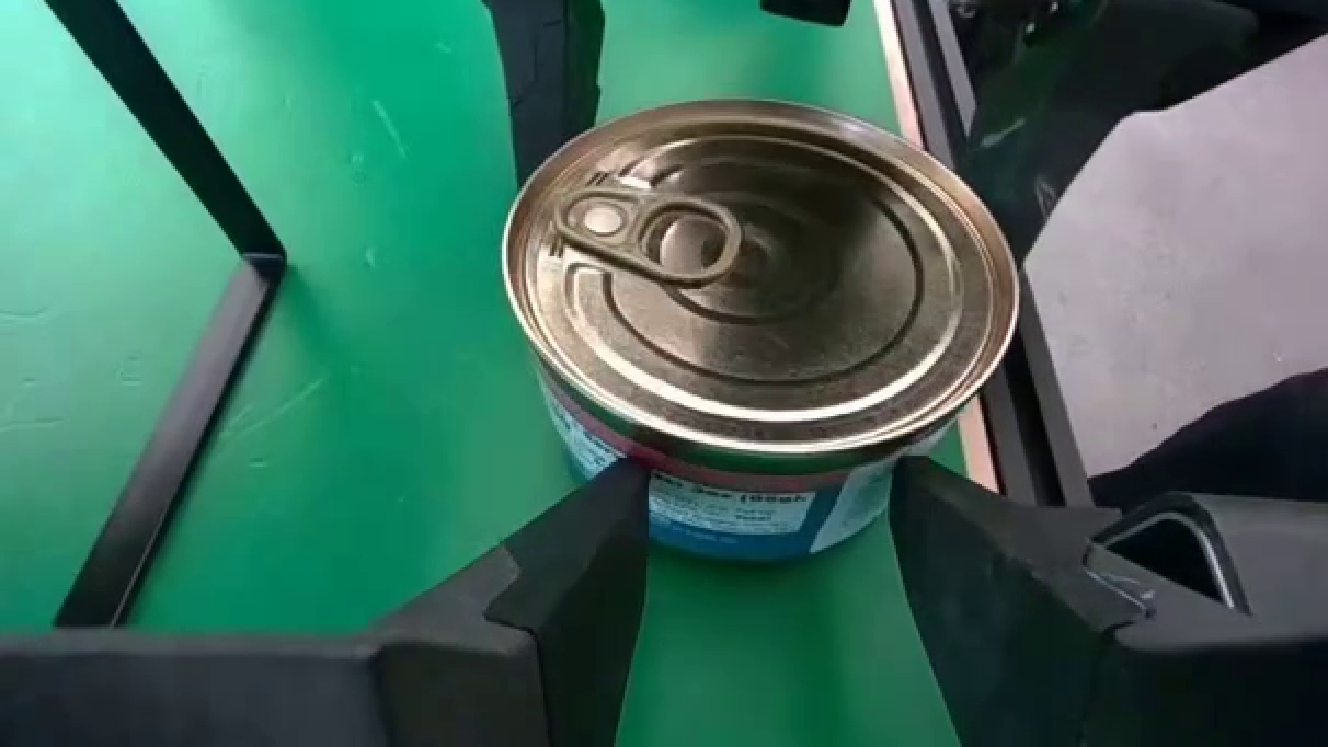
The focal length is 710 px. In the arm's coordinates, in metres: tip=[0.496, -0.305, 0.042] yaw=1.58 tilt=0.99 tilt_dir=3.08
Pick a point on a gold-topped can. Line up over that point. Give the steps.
Gold-topped can: pixel (763, 307)
Going straight down, the gripper lands at: (772, 482)
Offset right in the picture ≈ -0.004 m
Offset up in the picture ≈ 0.018 m
Picture right, in the arm's axes = (cos(yaw), sin(yaw)) = (cos(1.58), sin(1.58)) = (-0.009, 1.000)
Picture up, in the arm's axes = (-sin(yaw), cos(yaw)) = (-1.000, -0.009)
Move = offset right × picture right + offset up × picture up = -0.004 × (-0.009, 1.000) + 0.018 × (-1.000, -0.009) = (-0.018, -0.004) m
Target = tip + move = (0.496, -0.305) + (-0.018, -0.004) = (0.478, -0.309) m
Length of the move = √((-0.018)² + (-0.004)²) = 0.018 m
Lined up to begin with (within 0.02 m)? 0.018 < 0.02, so yes
